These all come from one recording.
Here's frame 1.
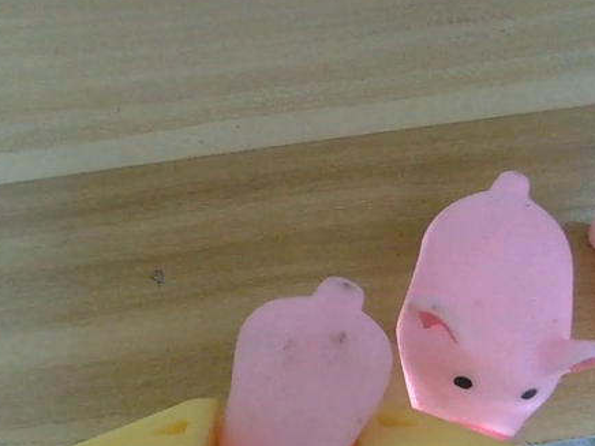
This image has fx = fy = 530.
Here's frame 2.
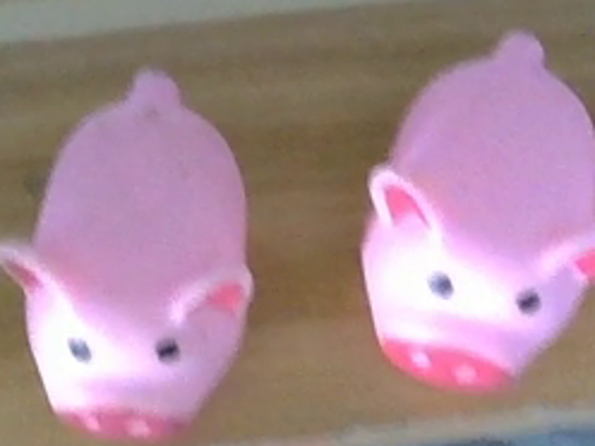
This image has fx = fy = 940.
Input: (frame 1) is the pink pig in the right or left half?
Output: right
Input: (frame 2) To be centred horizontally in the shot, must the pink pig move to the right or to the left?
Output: right
